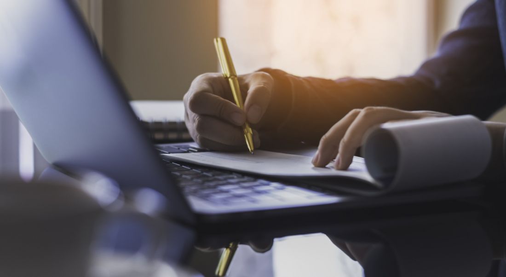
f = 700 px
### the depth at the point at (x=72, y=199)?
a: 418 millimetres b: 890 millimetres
a

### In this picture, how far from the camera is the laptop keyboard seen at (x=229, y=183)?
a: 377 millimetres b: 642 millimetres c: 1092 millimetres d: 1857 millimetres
b

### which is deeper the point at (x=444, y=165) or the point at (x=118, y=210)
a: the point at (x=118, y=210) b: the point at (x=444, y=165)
b

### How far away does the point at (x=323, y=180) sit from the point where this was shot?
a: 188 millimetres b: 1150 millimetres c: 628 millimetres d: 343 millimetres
c

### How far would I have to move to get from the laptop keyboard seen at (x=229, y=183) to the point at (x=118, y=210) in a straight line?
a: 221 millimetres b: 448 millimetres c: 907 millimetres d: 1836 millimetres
a

